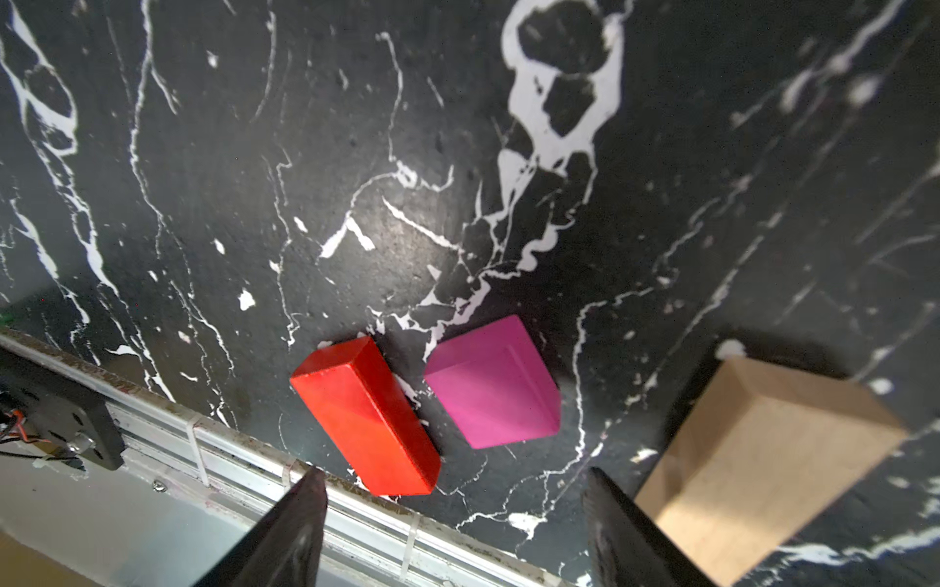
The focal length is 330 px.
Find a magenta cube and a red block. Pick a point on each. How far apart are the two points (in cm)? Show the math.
Magenta cube: at (487, 377), depth ≈ 8.9 cm
Red block: at (344, 382), depth ≈ 10.7 cm
Difference in the image plane ≈ 4.5 cm
Depth difference = 10.7 - 8.9 = 1.8 cm
Distance = √(difference in the image plane² + depth difference²) = √(4.5² + 1.8²) = 4.8 cm
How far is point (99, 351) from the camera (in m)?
0.17
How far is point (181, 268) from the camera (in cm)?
12.5
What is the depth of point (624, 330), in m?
0.09
